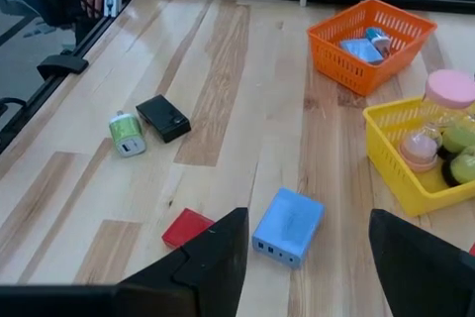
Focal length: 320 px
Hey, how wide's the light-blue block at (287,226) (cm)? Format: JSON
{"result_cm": 4.5}

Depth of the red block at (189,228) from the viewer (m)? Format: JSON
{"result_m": 0.276}

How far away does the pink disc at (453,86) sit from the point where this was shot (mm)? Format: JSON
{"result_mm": 275}

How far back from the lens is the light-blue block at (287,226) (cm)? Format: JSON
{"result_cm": 27.0}

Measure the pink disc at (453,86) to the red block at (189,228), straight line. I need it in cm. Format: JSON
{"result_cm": 25.8}

